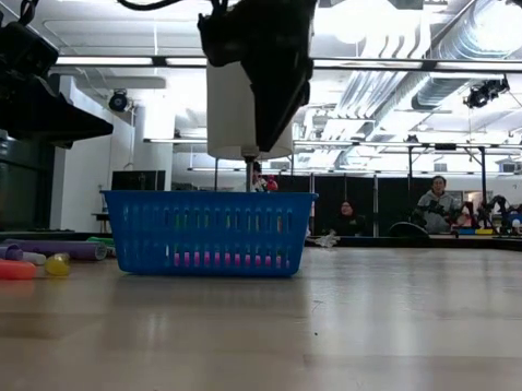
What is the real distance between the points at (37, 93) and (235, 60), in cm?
20.2
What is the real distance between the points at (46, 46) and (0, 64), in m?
0.081
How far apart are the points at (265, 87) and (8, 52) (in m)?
0.268
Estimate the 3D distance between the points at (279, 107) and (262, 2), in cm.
9.1
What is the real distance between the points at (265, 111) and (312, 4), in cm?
11.2
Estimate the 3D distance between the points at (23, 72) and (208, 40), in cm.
21.1
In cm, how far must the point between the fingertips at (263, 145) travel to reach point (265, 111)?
3.5
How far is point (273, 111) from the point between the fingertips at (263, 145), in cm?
3.7
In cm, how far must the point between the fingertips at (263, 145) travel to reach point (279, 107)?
4.2
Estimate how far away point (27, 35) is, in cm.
36.7
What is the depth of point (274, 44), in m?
0.307
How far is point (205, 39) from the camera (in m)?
0.347
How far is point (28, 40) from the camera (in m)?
0.366
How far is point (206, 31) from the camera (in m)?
0.346
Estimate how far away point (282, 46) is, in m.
0.328
